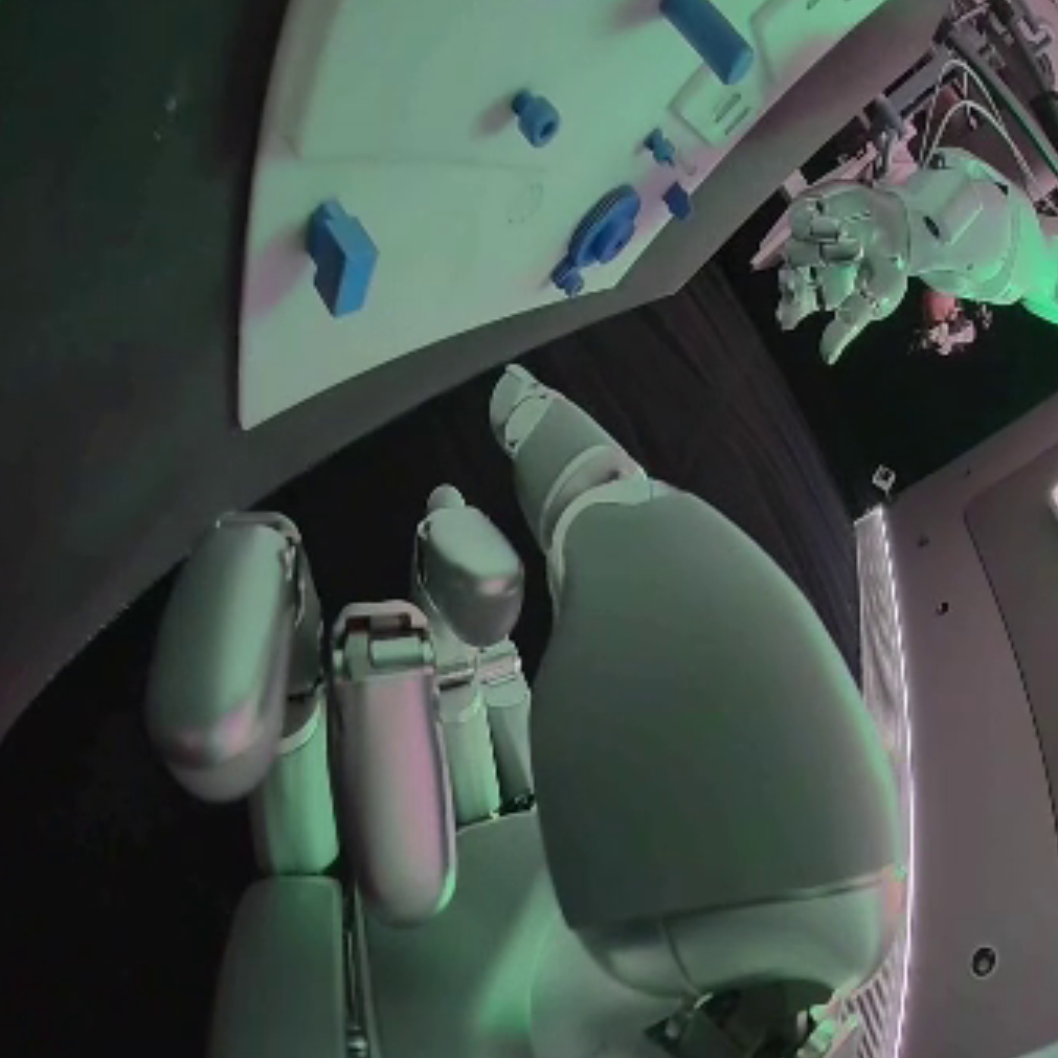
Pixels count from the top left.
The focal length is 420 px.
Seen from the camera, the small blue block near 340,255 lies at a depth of 10 cm.
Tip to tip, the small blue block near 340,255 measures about 3 cm.
